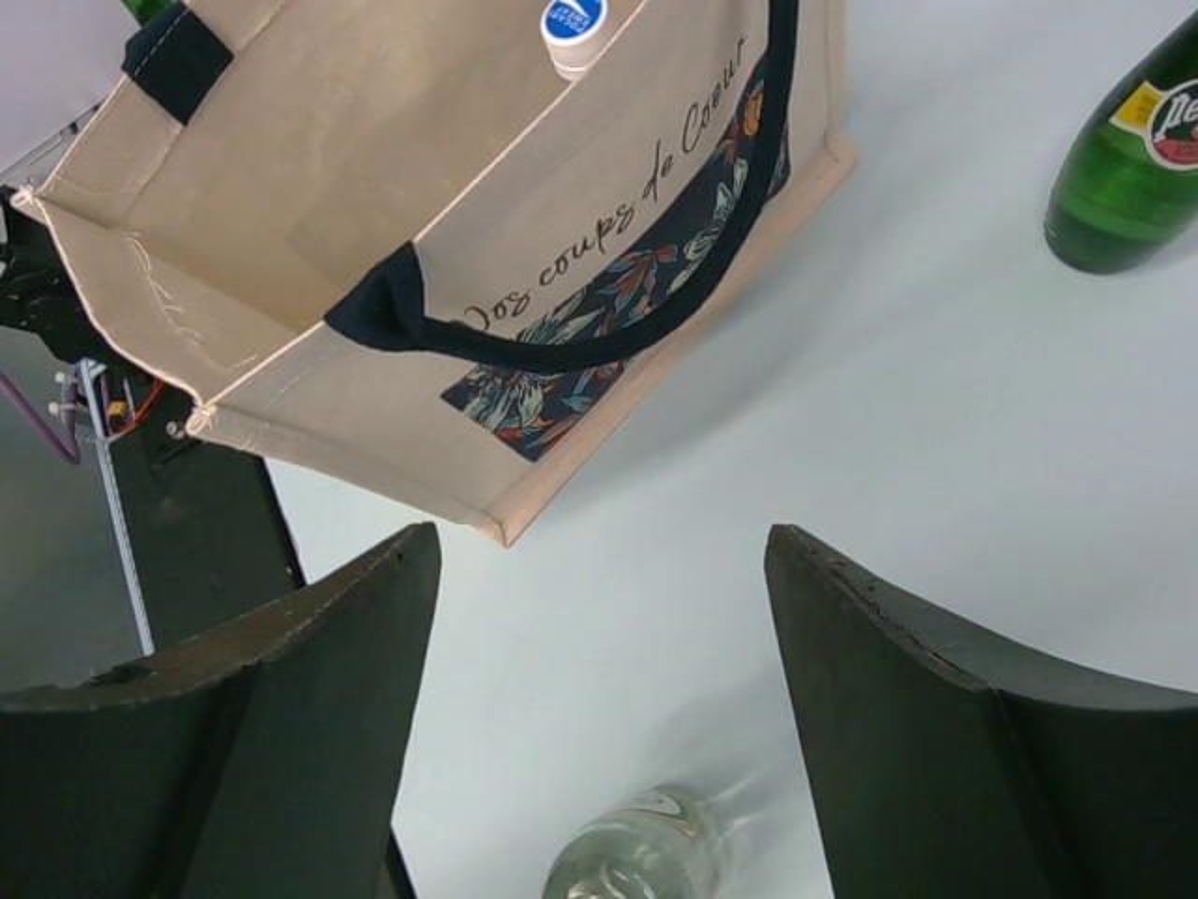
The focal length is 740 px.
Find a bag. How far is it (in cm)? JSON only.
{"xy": [281, 141], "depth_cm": 34.5}
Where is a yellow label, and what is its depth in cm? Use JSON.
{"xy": [1142, 103], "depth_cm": 31.4}
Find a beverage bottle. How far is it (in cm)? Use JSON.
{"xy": [1125, 195], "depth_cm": 34.7}
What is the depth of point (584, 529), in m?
0.457
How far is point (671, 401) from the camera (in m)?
0.463
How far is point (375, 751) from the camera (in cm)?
11.1
